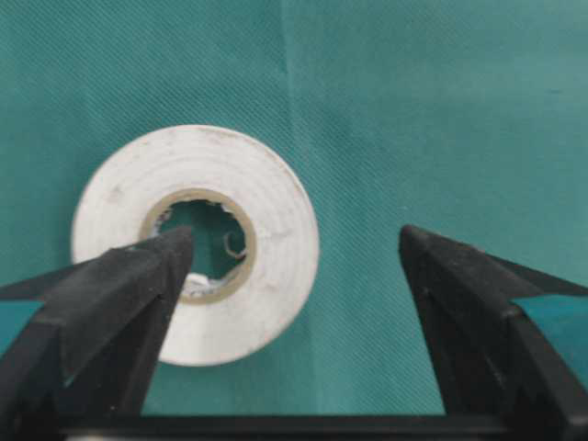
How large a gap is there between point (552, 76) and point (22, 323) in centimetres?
18.5

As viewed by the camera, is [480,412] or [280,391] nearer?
[480,412]

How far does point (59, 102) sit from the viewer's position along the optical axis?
0.647ft

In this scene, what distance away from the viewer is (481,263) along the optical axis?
12.5 centimetres

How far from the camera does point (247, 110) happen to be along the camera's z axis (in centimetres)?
19.9

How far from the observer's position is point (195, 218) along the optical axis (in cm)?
20.0

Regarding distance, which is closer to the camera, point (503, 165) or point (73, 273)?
point (73, 273)

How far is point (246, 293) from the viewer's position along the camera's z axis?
18.7 centimetres

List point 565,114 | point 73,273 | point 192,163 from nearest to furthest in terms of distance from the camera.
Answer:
point 73,273 < point 192,163 < point 565,114

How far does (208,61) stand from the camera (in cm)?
19.7

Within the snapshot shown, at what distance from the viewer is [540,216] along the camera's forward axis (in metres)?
0.21

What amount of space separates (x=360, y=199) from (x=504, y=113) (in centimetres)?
5.8

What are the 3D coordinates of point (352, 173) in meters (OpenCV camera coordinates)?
(0.023, -0.015, 0.203)

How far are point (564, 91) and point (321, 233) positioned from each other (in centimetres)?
9.8

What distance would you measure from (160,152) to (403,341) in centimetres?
10.8

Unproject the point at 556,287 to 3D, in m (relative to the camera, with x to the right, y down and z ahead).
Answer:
(0.051, 0.013, 0.109)

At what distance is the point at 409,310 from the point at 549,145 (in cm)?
7.6

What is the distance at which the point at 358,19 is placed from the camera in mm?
197

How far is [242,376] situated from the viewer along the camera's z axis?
209 millimetres

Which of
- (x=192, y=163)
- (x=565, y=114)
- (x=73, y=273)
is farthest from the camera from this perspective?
(x=565, y=114)

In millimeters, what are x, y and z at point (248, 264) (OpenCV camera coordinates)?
(-12, 15, 187)

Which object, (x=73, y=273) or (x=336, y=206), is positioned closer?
(x=73, y=273)
